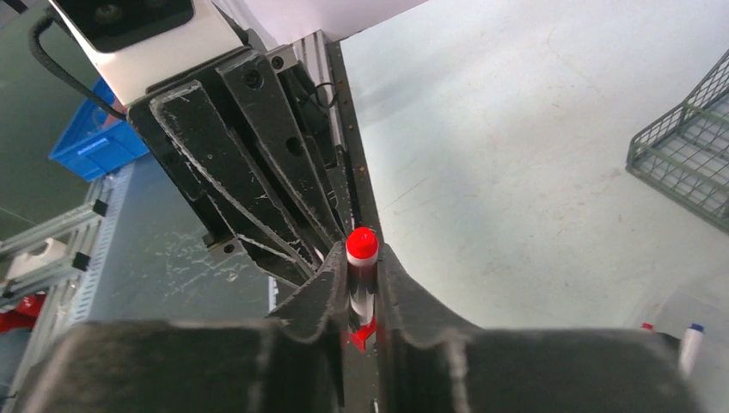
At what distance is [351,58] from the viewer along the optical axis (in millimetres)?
704

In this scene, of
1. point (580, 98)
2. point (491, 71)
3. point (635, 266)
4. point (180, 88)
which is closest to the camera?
point (180, 88)

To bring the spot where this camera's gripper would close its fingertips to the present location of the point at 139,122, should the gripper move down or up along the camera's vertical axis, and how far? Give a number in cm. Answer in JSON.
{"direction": "up", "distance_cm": 5.1}

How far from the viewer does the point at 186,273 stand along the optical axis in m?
0.550

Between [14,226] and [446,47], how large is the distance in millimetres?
1630

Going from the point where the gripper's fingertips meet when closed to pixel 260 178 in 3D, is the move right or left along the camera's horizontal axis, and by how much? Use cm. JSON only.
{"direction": "left", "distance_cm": 4.5}

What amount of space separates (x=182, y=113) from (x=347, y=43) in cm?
66.3

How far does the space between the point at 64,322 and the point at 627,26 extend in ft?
3.132

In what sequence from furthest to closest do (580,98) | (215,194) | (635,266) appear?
(580,98) → (635,266) → (215,194)

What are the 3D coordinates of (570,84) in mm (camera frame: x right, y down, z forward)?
(264, -159, 480)

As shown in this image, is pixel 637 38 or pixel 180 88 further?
pixel 637 38

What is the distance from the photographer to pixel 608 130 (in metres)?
0.426

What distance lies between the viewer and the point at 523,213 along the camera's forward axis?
1.345ft

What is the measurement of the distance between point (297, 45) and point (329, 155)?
366 mm

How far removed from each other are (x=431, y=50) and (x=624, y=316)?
0.485m

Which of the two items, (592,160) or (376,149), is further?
(376,149)

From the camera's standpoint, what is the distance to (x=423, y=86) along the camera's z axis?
58.3 centimetres

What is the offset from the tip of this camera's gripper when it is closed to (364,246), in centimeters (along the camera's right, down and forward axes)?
(0.1, -0.5, -3.6)

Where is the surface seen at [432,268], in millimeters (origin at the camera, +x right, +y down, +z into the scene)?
(73, 70, 416)

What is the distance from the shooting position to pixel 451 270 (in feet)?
1.333

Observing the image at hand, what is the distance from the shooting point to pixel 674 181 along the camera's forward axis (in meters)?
0.366

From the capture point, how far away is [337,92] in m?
0.658

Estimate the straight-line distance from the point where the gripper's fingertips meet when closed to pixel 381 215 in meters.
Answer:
0.332

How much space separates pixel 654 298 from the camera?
323 mm

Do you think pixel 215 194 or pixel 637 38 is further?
pixel 637 38

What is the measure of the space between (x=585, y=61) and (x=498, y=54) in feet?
0.400

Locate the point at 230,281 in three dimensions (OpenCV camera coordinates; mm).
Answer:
(-189, 103, 510)
